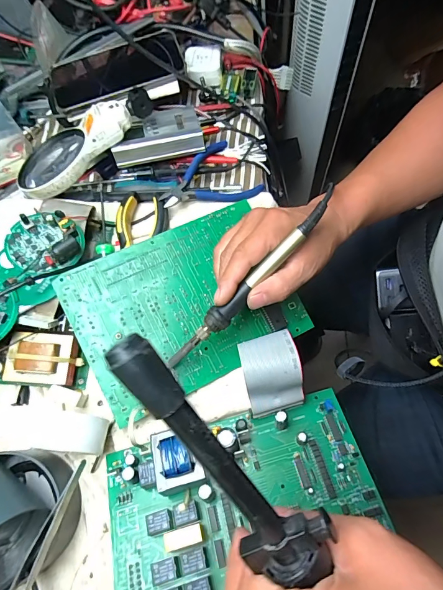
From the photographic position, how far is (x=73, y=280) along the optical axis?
0.363 m

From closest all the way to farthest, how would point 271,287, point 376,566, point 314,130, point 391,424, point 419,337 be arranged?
point 376,566 < point 271,287 < point 419,337 < point 391,424 < point 314,130

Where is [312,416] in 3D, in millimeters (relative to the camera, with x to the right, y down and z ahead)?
(91, 121, 337)

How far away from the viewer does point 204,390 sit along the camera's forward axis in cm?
35.4

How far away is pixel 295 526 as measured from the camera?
0.168m

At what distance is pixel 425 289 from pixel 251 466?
0.834 ft

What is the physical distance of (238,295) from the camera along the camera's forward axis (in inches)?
12.52

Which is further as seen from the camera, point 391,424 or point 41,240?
point 391,424

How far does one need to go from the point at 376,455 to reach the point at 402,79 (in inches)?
53.11

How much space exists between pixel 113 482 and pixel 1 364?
0.513 ft

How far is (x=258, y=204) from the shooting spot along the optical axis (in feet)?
1.412

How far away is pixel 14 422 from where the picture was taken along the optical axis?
0.365 metres

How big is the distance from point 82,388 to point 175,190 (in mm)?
233

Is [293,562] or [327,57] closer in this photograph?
[293,562]

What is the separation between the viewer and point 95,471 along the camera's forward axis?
13.35 inches

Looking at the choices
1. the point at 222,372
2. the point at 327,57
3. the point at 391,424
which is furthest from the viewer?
the point at 327,57

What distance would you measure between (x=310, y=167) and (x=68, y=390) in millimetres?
771

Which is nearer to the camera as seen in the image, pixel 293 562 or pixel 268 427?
pixel 293 562

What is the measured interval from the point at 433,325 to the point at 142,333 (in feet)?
0.974

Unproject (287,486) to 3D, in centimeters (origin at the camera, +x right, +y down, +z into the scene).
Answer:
(6.0, 17.1, 30.3)

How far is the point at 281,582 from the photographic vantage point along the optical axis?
16.1 cm

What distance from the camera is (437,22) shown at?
3.616ft

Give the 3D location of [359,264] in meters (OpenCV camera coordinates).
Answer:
(0.204, -0.041, 0.511)
